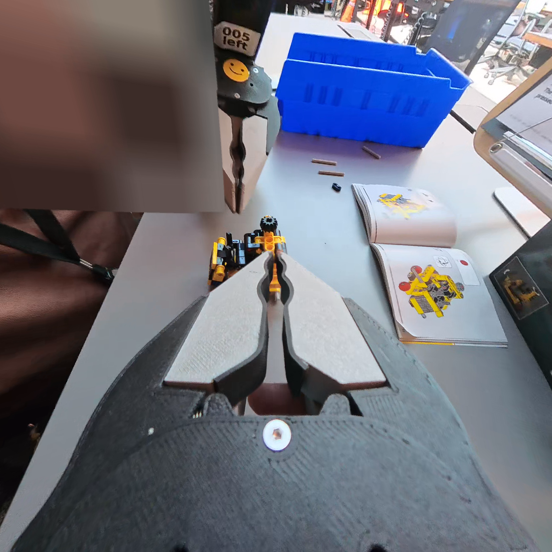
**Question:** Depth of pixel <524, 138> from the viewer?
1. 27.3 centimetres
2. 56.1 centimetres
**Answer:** 1.

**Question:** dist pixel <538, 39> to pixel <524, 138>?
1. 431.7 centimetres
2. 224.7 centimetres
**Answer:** 2.

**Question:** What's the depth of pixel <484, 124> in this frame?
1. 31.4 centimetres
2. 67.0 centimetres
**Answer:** 1.

